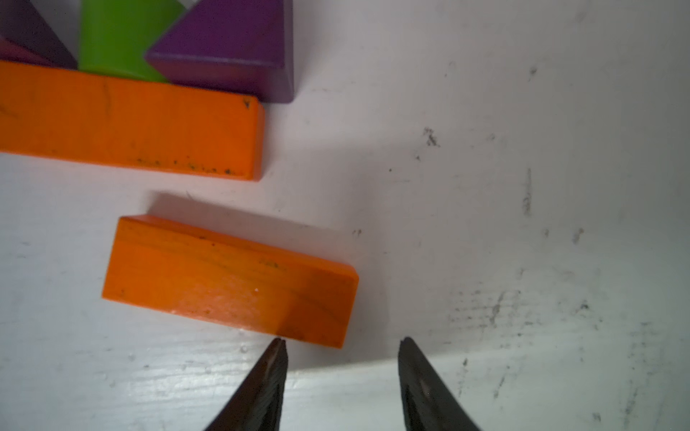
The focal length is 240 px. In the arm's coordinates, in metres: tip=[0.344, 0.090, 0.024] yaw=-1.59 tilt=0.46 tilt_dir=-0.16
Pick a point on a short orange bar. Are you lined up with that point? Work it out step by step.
Short orange bar: pixel (227, 277)
Spot straight below the gripper: (342, 332)
Gap right in the image ~ -0.044 m
Gap up in the image ~ 0.029 m
Image right, in the arm's axes = (cos(yaw), sin(yaw)) = (cos(-1.59), sin(-1.59)) = (-0.019, -1.000)
Image up, in the arm's axes = (-sin(yaw), cos(yaw)) = (1.000, -0.019)
Move = gap right * image right + gap up * image up = -0.044 * (-0.019, -1.000) + 0.029 * (1.000, -0.019) = (0.030, 0.043) m
Goal = tip + move = (0.344, 0.090) + (0.030, 0.043) = (0.374, 0.133) m
Length of the move = sqrt(0.030**2 + 0.043**2) = 0.052 m
Lined up (within 0.02 m)? 0.052 >= 0.02, so no
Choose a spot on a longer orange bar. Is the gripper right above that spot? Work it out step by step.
Longer orange bar: pixel (126, 119)
Spot straight below the gripper: (342, 332)
Gap right in the image ~ -0.077 m
Gap up in the image ~ 0.081 m
Image right, in the arm's axes = (cos(yaw), sin(yaw)) = (cos(-1.59), sin(-1.59)) = (-0.019, -1.000)
Image up, in the arm's axes = (-sin(yaw), cos(yaw)) = (1.000, -0.019)
Move = gap right * image right + gap up * image up = -0.077 * (-0.019, -1.000) + 0.081 * (1.000, -0.019) = (0.082, 0.075) m
Goal = tip + move = (0.344, 0.090) + (0.082, 0.075) = (0.426, 0.165) m
Length of the move = sqrt(0.082**2 + 0.075**2) = 0.111 m
Lined up (within 0.02 m)? 0.111 >= 0.02, so no
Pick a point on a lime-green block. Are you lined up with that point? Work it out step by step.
Lime-green block: pixel (119, 36)
Spot straight below the gripper: (342, 332)
Gap right in the image ~ -0.078 m
Gap up in the image ~ 0.108 m
Image right, in the arm's axes = (cos(yaw), sin(yaw)) = (cos(-1.59), sin(-1.59)) = (-0.019, -1.000)
Image up, in the arm's axes = (-sin(yaw), cos(yaw)) = (1.000, -0.019)
Move = gap right * image right + gap up * image up = -0.078 * (-0.019, -1.000) + 0.108 * (1.000, -0.019) = (0.109, 0.076) m
Goal = tip + move = (0.344, 0.090) + (0.109, 0.076) = (0.453, 0.166) m
Length of the move = sqrt(0.109**2 + 0.076**2) = 0.133 m
Lined up (within 0.02 m)? 0.133 >= 0.02, so no
